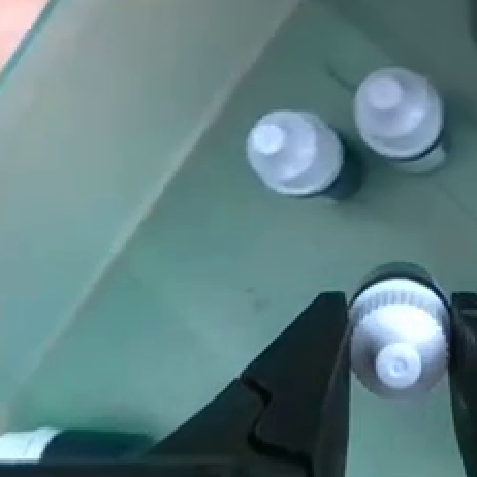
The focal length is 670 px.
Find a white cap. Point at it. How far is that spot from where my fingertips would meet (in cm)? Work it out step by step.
Where the fingertips would meet: pixel (405, 318), depth ≈ 10.9 cm
White cap: pixel (294, 143), depth ≈ 13.2 cm
Ahead = object depth - fingertip depth = 13.2 - 10.9 = 2.3 cm
Right of the fingertips ≈ -2.0 cm
Down from the fingertips ≈ -3.0 cm
Total distance = √(ahead² + right² + down²) = √(2.3² + (-2.0)² + (-3.0)²) = 4.3 cm
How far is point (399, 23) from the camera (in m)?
0.173
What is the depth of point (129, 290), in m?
0.185
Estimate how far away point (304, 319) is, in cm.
9.3
